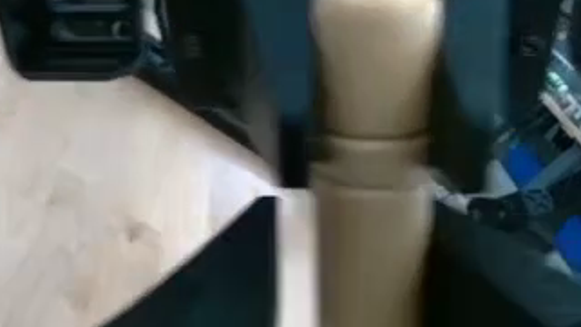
<question>At what distance from the camera does the spot at pixel (17, 206) appear? Measure in mm.</question>
<answer>384 mm</answer>
<question>In terms of depth, which comes first from the camera: the spot at pixel (357, 300) or the spot at pixel (46, 306)?</question>
<answer>the spot at pixel (357, 300)</answer>
<question>how far is it the spot at pixel (487, 80) to the spot at pixel (60, 253)
Measure in mm.</question>
<answer>362 mm</answer>
<question>Depth comparison between the spot at pixel (11, 103) and the spot at pixel (487, 80): which is farther?</question>
<answer>the spot at pixel (11, 103)</answer>
